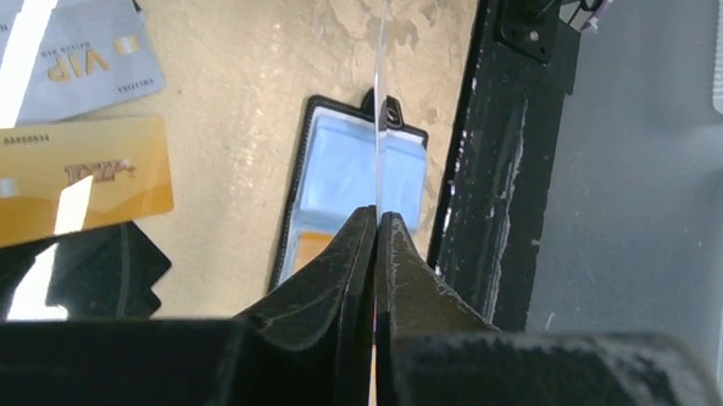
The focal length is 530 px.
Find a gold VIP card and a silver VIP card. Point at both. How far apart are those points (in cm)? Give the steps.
Gold VIP card: pixel (70, 176), depth ≈ 25.8 cm
Silver VIP card: pixel (48, 70), depth ≈ 25.9 cm
Offset in the image plane ≈ 5.4 cm
Depth offset = 25.9 − 25.8 = 0.1 cm
Distance = √(offset in the image plane² + depth offset²) = √(5.4² + 0.1²) = 5.4 cm
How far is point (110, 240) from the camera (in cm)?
27.1
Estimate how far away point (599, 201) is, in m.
0.529
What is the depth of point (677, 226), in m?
0.625
